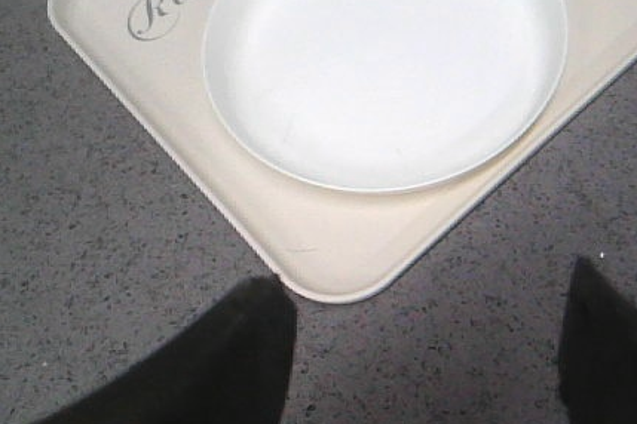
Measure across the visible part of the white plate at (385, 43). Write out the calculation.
Real size ≈ 18.3 cm
Edges: (204, 45), (564, 45)
Size in the image = 564 - 204 = 360 px
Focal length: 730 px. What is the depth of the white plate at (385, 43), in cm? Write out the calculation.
Depth = focal length · real size / size in the image = 730 · 18.3 / 360 = 37.1 cm
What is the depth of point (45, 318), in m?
0.33
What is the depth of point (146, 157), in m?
0.37
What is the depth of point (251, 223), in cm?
34.1
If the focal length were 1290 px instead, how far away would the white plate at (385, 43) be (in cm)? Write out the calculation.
Depth = focal length · real size / size in the image = 1290 · 18.3 / 360 = 65.6 cm
